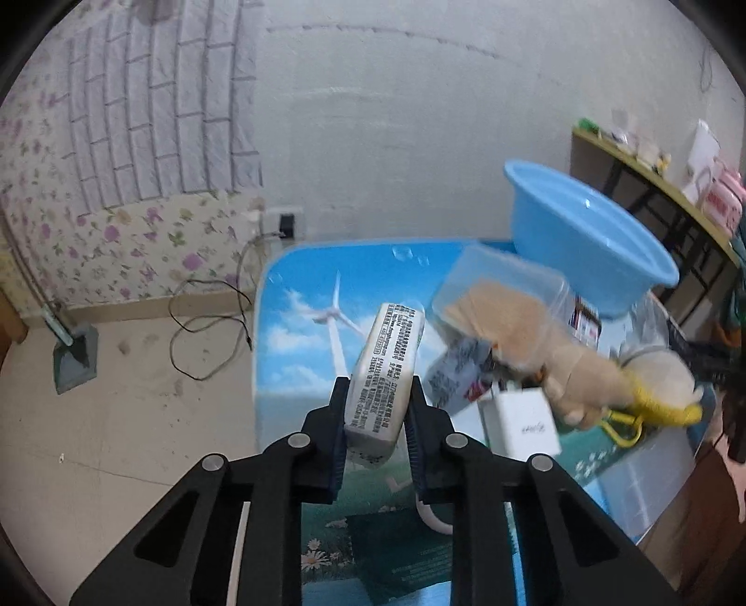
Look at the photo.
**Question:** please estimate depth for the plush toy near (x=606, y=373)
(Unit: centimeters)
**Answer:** 13 centimeters

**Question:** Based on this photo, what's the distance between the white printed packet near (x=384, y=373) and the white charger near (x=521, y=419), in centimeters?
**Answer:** 9 centimeters

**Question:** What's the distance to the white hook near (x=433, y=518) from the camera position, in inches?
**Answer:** 5 inches

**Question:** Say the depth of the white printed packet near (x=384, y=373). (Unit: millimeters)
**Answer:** 108 millimeters

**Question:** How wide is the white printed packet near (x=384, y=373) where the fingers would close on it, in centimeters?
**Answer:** 2 centimeters

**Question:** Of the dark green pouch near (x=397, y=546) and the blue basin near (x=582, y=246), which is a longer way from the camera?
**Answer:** the blue basin

